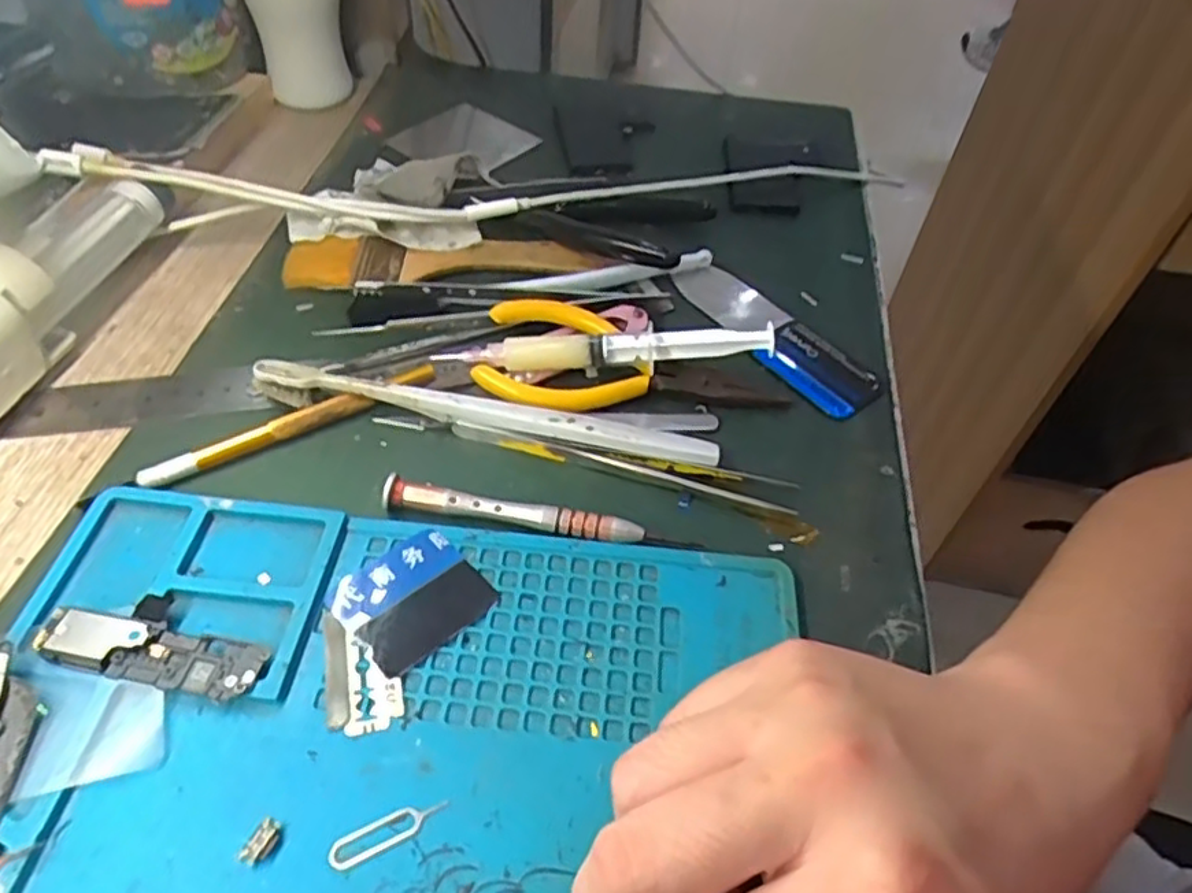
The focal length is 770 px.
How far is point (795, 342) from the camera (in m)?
0.34
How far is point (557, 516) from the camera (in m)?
0.27
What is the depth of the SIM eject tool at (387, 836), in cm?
21.1
